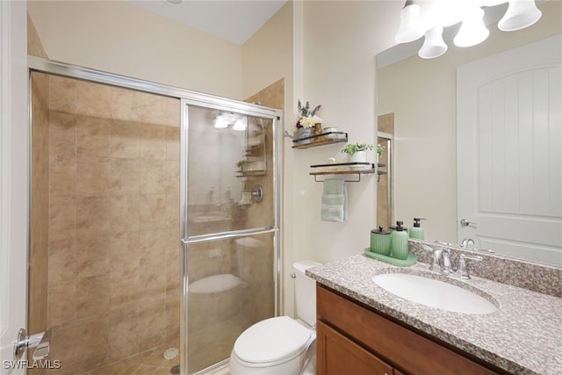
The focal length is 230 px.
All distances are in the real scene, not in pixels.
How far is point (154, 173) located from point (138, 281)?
0.94m

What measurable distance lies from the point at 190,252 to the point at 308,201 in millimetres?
956

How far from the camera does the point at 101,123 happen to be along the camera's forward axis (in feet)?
6.06

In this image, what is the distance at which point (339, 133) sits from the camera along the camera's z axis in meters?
1.54

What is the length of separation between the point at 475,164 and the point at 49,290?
8.94 ft

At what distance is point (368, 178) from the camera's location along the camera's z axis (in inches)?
57.9

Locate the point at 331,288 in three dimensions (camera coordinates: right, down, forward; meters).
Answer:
(0.22, 0.44, 1.02)

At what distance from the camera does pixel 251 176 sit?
6.06ft

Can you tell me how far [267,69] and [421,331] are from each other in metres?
2.18

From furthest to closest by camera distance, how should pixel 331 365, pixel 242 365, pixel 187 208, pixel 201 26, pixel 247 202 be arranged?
1. pixel 201 26
2. pixel 247 202
3. pixel 187 208
4. pixel 242 365
5. pixel 331 365

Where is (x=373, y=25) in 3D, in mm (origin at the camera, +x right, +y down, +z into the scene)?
(569, -992, 1430)

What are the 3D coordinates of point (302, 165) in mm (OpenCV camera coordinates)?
(178, -181, 1922)

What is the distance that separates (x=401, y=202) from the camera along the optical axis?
132 centimetres

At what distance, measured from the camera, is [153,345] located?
80.3 inches

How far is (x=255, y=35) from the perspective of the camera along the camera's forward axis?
7.64 ft

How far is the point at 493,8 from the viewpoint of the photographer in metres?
1.00

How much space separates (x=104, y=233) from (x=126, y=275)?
1.31ft

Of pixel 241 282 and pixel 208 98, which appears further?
pixel 241 282

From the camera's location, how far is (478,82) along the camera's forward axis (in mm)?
1041

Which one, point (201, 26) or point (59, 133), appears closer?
point (59, 133)

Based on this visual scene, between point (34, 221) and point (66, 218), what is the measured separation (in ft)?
1.53

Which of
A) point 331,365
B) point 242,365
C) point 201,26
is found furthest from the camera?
point 201,26

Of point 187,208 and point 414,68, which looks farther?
point 187,208
